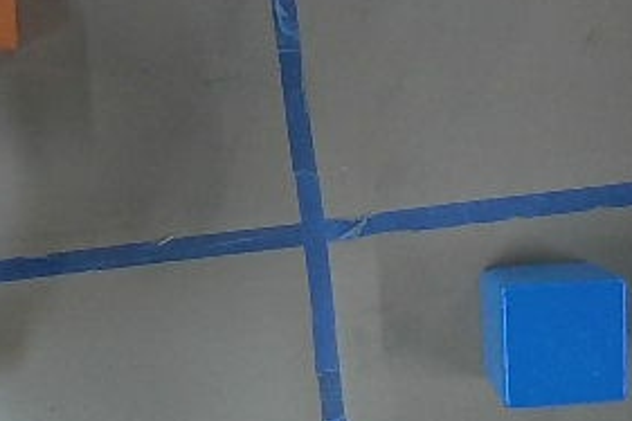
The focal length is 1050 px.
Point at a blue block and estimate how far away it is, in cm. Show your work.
Location: (556, 320)
Endpoints: (484, 335), (626, 335)
Size in pixels = 626 − 484 = 142 px
Actual size ≈ 5.6 cm
Depth = focal length × actual size ÷ size in pixels = 1050 × 5.6 ÷ 142 = 41.4 cm
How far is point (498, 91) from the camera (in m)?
0.44
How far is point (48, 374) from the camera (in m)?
0.46
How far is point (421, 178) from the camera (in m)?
0.45
